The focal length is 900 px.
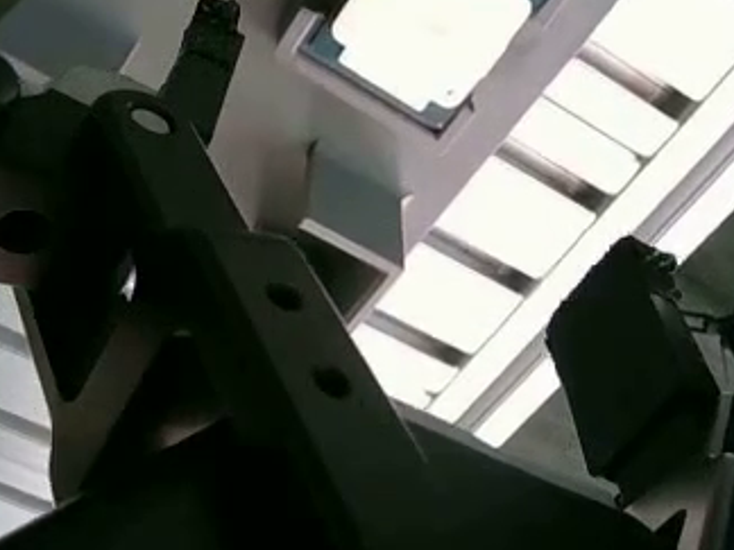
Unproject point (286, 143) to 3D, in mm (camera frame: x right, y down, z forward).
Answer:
(-25, -40, 274)

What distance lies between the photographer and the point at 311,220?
245mm

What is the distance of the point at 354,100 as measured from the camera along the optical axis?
0.253 meters

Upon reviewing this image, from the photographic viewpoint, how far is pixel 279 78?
261 mm

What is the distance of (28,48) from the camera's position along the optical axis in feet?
0.745

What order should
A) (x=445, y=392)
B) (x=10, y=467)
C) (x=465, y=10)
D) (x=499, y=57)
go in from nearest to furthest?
(x=465, y=10), (x=499, y=57), (x=445, y=392), (x=10, y=467)

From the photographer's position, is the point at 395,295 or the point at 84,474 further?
the point at 395,295

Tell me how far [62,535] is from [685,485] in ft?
0.249

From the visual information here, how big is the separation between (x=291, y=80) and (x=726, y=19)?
0.128 m

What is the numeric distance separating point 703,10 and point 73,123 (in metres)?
0.208

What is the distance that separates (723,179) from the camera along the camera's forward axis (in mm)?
289

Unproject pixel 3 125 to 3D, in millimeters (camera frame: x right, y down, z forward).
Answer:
(-41, -17, 99)

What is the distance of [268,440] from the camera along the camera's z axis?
0.246 ft

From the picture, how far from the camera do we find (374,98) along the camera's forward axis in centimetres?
25.3

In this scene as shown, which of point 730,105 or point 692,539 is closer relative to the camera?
point 692,539

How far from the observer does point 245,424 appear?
7.8cm

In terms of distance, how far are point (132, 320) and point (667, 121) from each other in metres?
0.223

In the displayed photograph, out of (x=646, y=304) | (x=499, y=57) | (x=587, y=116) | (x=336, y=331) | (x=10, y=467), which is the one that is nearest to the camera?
(x=336, y=331)

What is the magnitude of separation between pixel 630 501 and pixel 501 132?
16.6 centimetres

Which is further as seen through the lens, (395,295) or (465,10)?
(395,295)

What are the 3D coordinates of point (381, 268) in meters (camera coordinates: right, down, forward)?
(0.004, -0.002, 0.254)

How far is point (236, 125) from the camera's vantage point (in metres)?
0.270
